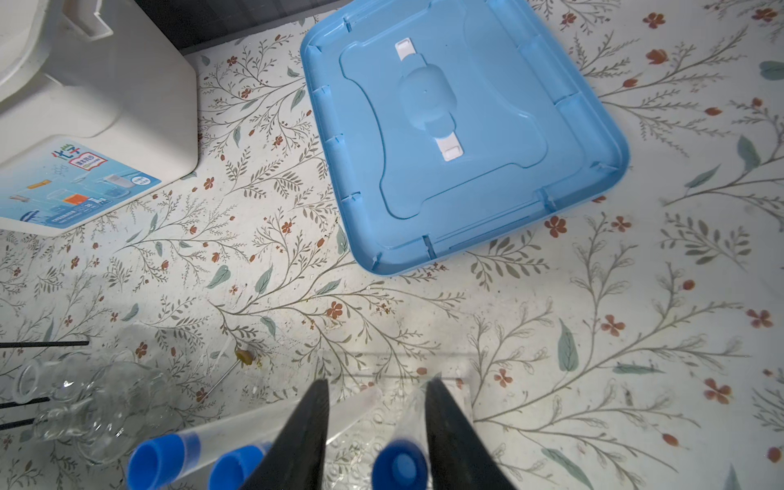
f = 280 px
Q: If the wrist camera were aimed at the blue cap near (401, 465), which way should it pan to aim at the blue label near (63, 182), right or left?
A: left
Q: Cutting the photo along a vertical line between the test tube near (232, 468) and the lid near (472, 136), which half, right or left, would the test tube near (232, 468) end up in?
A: left
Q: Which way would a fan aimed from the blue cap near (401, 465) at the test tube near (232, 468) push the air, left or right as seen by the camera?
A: left
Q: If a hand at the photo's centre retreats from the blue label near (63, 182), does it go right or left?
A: right
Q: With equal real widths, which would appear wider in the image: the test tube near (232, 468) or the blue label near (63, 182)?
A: the test tube
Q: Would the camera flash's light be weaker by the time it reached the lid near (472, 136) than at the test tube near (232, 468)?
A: yes
